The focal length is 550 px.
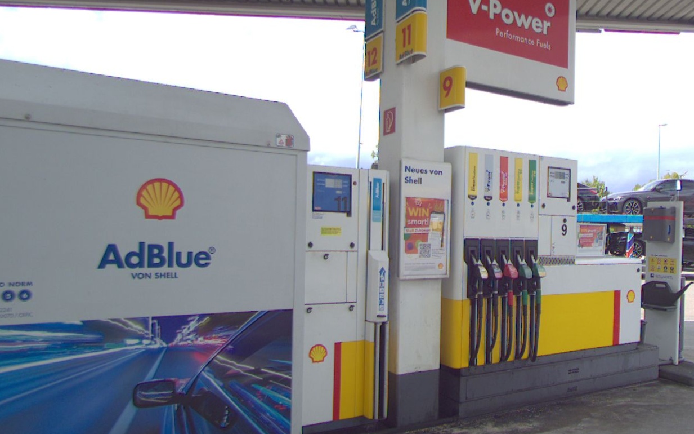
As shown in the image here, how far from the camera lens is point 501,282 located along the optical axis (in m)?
4.52

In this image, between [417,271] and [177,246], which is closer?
[177,246]

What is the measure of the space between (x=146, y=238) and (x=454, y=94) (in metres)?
2.33

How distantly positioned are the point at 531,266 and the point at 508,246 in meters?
0.25

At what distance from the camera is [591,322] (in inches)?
196

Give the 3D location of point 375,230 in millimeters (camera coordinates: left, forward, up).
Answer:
(-219, 4089, -97)

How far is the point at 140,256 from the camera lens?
10.8 feet

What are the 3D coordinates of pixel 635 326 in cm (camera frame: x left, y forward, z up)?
(-296, 533, -108)

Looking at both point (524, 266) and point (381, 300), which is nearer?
point (381, 300)

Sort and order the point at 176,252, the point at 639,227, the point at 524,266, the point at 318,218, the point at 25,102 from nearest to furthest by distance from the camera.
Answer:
1. the point at 25,102
2. the point at 176,252
3. the point at 318,218
4. the point at 524,266
5. the point at 639,227

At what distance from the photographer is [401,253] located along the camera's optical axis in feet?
13.7

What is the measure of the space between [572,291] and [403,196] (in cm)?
197

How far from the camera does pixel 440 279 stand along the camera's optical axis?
177 inches

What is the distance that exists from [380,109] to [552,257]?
6.71 ft

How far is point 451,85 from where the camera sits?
162 inches

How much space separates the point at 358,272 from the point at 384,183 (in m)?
0.74

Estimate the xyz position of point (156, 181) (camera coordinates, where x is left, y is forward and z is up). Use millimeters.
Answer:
(1060, 3343, 192)

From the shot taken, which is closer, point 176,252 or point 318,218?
point 176,252

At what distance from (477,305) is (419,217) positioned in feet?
2.91

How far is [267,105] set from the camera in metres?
3.64

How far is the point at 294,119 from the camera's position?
3.72 metres

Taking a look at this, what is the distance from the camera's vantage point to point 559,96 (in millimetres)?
5065

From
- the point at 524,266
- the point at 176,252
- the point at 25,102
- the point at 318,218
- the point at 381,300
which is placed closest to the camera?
the point at 25,102
